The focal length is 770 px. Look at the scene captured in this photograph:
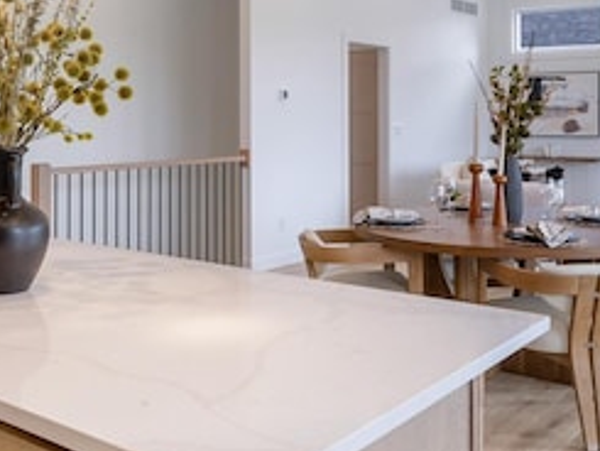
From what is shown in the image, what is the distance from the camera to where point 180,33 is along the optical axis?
22.9 feet

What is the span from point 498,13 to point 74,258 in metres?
8.64

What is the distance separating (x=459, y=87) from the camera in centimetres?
936

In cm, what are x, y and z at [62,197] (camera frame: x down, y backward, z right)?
(-21, -543, -168)

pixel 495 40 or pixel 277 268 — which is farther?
pixel 495 40

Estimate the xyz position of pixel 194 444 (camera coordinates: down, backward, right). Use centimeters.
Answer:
(26, -98, -13)

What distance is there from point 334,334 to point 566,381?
2771mm

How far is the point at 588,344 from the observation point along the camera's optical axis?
3.09 m

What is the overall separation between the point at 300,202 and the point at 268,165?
62 centimetres

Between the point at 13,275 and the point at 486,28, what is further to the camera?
the point at 486,28

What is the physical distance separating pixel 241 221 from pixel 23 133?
463 cm

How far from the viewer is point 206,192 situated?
6.44 meters

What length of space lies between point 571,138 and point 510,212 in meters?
6.05

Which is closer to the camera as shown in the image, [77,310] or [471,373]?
[471,373]

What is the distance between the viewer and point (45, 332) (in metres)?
1.46

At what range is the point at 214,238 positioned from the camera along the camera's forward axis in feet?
21.1

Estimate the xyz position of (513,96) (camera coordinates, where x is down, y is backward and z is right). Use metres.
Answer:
(-0.65, -3.77, 1.05)

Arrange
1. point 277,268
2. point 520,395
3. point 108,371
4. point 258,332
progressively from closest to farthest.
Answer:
point 108,371 → point 258,332 → point 520,395 → point 277,268

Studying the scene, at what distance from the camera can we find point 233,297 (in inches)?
68.1

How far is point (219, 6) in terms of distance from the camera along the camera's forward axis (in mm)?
7416

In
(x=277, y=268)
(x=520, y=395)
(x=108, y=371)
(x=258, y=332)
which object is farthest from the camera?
(x=277, y=268)

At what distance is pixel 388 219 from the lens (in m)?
3.79

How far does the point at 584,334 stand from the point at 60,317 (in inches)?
86.7
